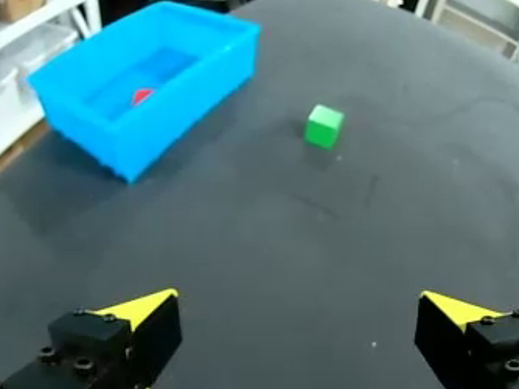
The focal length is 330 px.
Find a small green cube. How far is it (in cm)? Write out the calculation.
Location: (323, 125)
Edges: (316, 145), (330, 109)
Size in pixels = √((330 − 316)² + (145 − 109)²) = 39 px
Physical size ≈ 4.1 cm
Distance = focal length × physical size ÷ size in pixels = 330 × 4.1 ÷ 39 = 34.7 cm
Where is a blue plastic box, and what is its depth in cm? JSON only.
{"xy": [182, 52], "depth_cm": 42.4}
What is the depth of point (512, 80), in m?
0.599
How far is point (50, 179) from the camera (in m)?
0.257
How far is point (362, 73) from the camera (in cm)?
46.8
